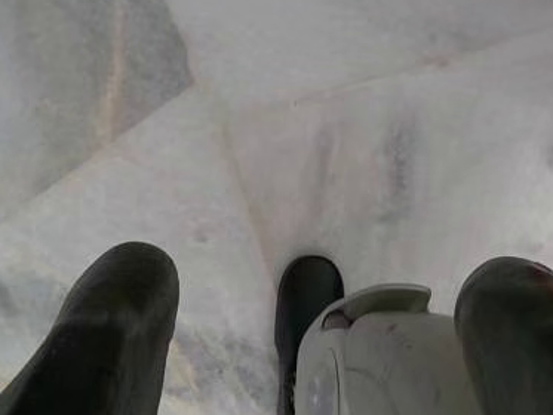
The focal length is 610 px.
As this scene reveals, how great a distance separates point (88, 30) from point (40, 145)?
5.04 inches

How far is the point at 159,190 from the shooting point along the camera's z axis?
0.633m

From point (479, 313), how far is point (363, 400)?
0.404ft

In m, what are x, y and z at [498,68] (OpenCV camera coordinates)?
(0.237, -0.148, 0.657)

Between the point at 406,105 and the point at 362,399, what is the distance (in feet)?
1.591

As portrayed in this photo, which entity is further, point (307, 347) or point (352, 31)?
point (352, 31)

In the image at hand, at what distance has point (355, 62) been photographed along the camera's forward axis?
2.121 ft

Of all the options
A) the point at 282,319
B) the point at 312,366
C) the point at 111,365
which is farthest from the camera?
the point at 282,319

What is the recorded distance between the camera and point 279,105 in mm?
641

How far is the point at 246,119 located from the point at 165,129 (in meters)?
0.085

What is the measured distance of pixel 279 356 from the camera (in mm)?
627

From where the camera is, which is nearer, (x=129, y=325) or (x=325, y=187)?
(x=129, y=325)

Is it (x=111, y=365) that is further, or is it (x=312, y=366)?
(x=312, y=366)

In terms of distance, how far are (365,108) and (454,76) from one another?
102 mm

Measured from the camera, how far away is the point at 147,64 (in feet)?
2.082

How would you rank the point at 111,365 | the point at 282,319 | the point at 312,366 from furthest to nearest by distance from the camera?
1. the point at 282,319
2. the point at 312,366
3. the point at 111,365

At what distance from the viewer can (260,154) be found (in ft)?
2.094

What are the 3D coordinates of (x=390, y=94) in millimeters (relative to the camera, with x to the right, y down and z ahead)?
(120, -119, 648)

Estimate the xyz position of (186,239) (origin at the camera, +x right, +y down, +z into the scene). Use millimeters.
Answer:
(-95, 33, 632)

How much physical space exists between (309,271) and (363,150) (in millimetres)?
141

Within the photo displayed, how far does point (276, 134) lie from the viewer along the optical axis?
640 millimetres

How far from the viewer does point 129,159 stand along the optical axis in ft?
2.073

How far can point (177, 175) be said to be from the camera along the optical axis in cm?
63.4
